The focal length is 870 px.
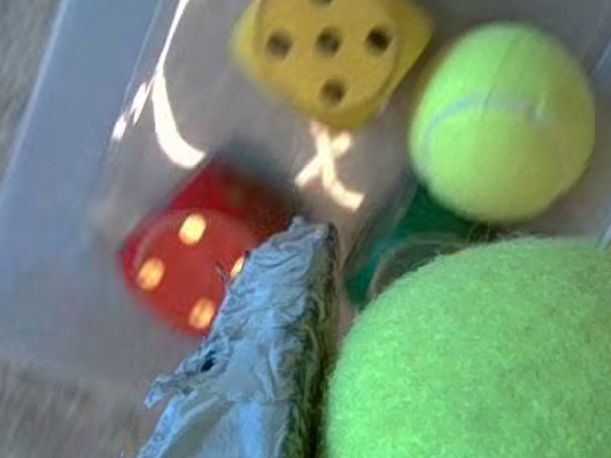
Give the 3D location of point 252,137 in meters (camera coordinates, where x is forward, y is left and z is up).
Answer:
(0.345, 0.019, 0.035)

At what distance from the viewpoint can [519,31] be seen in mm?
285

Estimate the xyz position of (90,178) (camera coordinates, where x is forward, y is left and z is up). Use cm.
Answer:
(35.8, 8.2, 1.8)

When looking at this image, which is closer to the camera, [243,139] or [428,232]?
[428,232]

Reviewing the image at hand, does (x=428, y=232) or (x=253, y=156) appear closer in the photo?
(x=428, y=232)

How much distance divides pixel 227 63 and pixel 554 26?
0.409 feet

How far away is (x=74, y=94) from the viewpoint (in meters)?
0.351

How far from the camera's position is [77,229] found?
1.199 feet

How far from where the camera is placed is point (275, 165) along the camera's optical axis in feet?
1.140

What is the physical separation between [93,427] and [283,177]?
142 millimetres

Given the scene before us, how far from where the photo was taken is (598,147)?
30.8cm

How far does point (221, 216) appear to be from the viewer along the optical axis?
0.305m

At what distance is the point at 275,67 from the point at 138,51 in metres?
0.074

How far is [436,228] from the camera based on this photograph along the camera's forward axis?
0.301m

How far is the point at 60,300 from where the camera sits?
0.375 m

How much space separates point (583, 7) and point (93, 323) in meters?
0.236

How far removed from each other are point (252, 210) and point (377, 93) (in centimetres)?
6.1

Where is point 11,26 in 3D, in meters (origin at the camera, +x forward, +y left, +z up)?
(0.348, 0.106, 0.073)

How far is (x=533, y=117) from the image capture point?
0.908 feet

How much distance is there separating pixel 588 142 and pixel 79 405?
24.1cm

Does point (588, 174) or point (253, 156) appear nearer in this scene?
point (588, 174)
